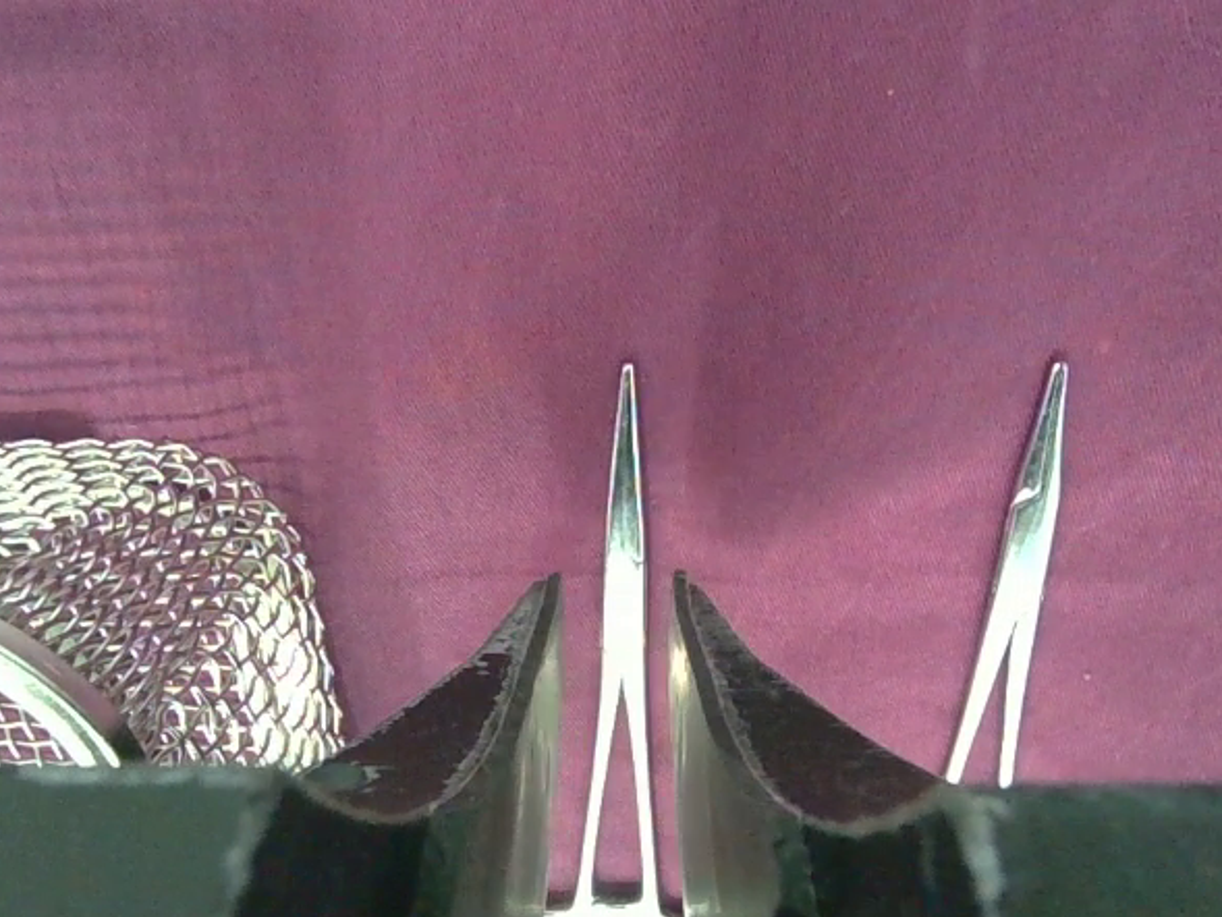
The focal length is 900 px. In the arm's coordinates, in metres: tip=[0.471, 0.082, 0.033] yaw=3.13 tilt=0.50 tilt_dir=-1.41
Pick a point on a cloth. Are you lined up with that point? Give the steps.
Cloth: pixel (289, 233)
Going straight down, the gripper lands at: (622, 557)
Gap right in the image ~ -0.055 m
Gap up in the image ~ 0.056 m
Image right, in the arm's axes = (cos(yaw), sin(yaw)) = (cos(3.13), sin(3.13)) = (-1.000, 0.012)
Image up, in the arm's axes = (-sin(yaw), cos(yaw)) = (-0.012, -1.000)
Move = gap right * image right + gap up * image up = -0.055 * (-1.000, 0.012) + 0.056 * (-0.012, -1.000) = (0.054, -0.057) m
Target = tip + move = (0.471, 0.082) + (0.054, -0.057) = (0.525, 0.025) m
Length of the move = sqrt(0.054**2 + (-0.057)**2) = 0.079 m
Lined up (within 0.02 m)? 0.079 >= 0.02, so no
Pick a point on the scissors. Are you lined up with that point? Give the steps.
Scissors: pixel (594, 907)
Going straight down, the gripper lands at: (622, 557)
Gap right in the image ~ -0.007 m
Gap up in the image ~ -0.089 m
Image right, in the arm's axes = (cos(yaw), sin(yaw)) = (cos(3.13), sin(3.13)) = (-1.000, 0.012)
Image up, in the arm's axes = (-sin(yaw), cos(yaw)) = (-0.012, -1.000)
Move = gap right * image right + gap up * image up = -0.007 * (-1.000, 0.012) + (-0.089) * (-0.012, -1.000) = (0.008, 0.089) m
Target = tip + move = (0.471, 0.082) + (0.008, 0.089) = (0.479, 0.171) m
Length of the move = sqrt(0.008**2 + 0.089**2) = 0.089 m
Lined up (within 0.02 m)? 0.089 >= 0.02, so no
